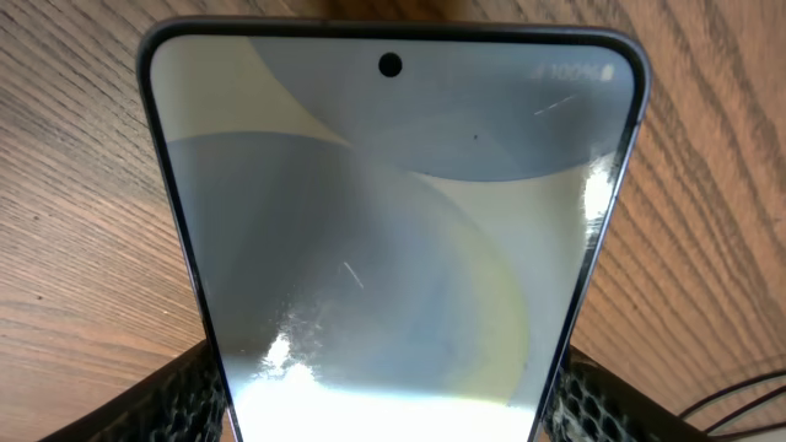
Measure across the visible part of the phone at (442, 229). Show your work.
Real span ≈ 7.3 cm
Endpoints: (178, 229), (604, 229)
Span in pixels = 604 - 178 = 426 px
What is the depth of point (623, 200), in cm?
15.3
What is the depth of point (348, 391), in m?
0.089
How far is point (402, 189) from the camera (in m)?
0.064
